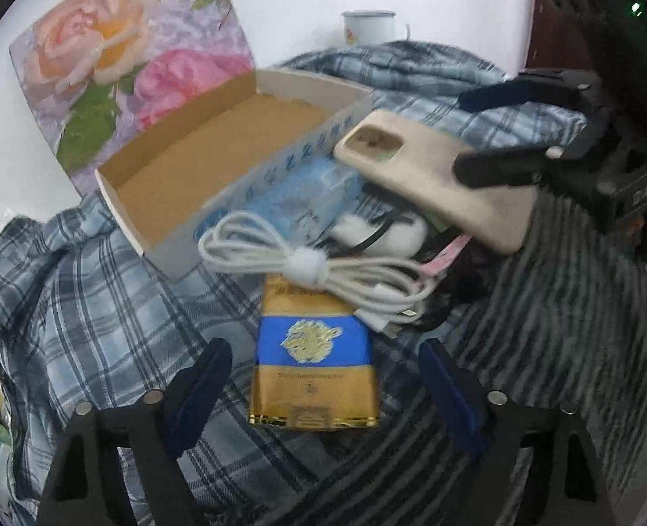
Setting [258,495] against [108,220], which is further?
[108,220]

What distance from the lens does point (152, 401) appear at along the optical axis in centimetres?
6.1

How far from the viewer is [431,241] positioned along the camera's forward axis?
0.149m

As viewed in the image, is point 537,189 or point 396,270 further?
point 537,189

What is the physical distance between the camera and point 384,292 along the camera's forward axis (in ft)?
0.394

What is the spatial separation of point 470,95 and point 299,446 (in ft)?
0.794

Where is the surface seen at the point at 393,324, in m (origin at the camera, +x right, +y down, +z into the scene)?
(0.032, 0.028, 0.119)

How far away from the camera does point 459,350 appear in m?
0.119

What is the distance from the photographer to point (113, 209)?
158 mm

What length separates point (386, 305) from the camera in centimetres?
11.6

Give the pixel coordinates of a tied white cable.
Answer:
(281, 261)

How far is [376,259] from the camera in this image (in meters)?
0.128

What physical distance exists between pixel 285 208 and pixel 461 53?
1.547 feet

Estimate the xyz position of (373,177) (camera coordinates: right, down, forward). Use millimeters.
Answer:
(33, -57, 175)

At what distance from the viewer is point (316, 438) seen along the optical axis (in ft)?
0.344

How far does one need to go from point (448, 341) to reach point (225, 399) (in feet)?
0.396

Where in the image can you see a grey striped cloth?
[570, 323]

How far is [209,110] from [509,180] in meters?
0.323

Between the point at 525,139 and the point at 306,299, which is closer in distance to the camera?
the point at 306,299
